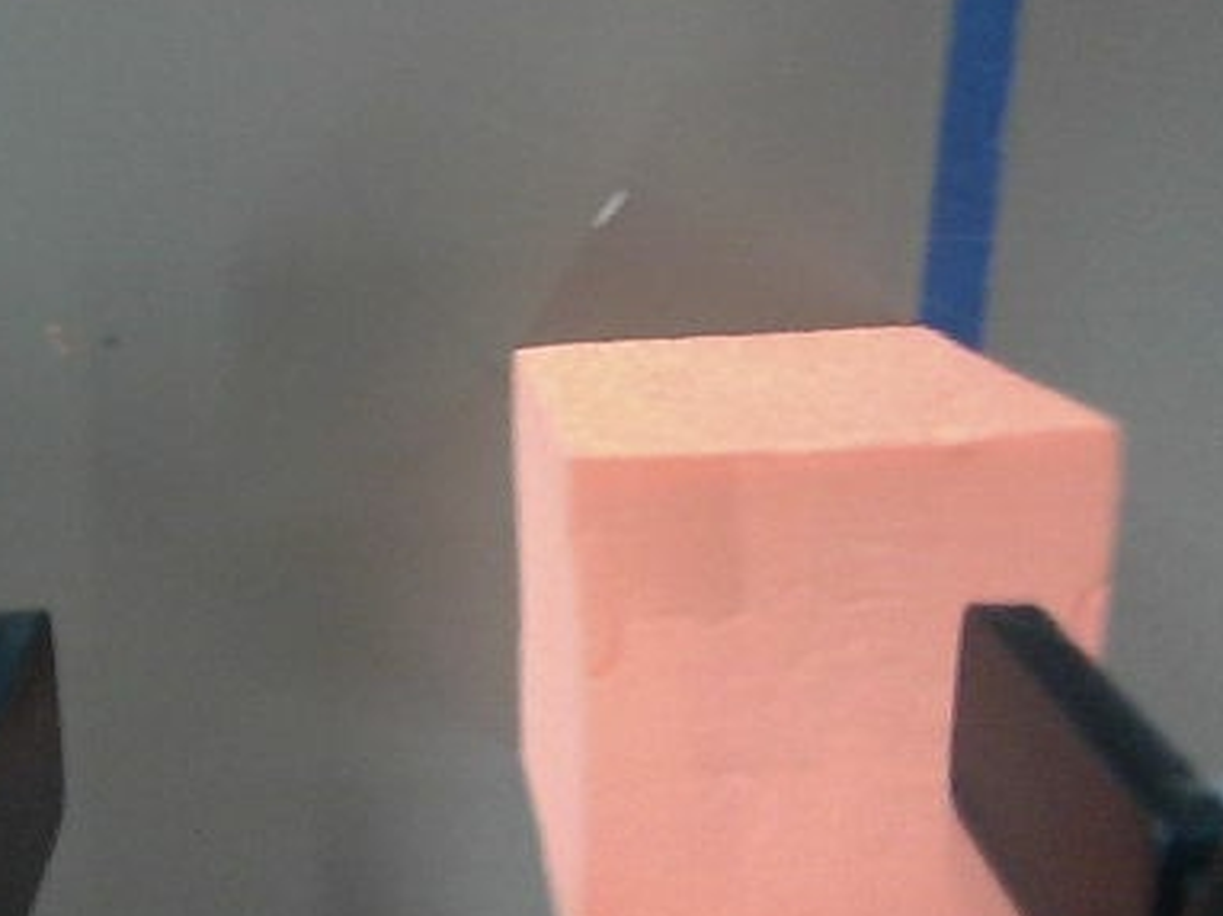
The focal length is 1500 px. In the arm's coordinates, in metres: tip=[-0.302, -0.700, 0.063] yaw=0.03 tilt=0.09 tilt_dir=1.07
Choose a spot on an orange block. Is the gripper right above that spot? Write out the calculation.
Orange block: at (763, 517)
Spot straight below the gripper: (463, 497)
Error right in the picture ≈ 0.028 m
Error up in the picture ≈ 0.012 m
Picture right, in the arm's axes = (cos(yaw), sin(yaw)) = (cos(0.03), sin(0.03)) = (1.000, 0.030)
Picture up, in the arm's axes = (-sin(yaw), cos(yaw)) = (-0.030, 1.000)
Move = error right × picture right + error up × picture up = 0.028 × (1.000, 0.030) + 0.012 × (-0.030, 1.000) = (0.028, 0.013) m
New position = tip + move = (-0.302, -0.700) + (0.028, 0.013) = (-0.274, -0.687) m
Distance to move = √(0.028² + 0.013²) = 0.031 m
Lined up (within 0.02 m)? 0.031 ≥ 0.02, so no
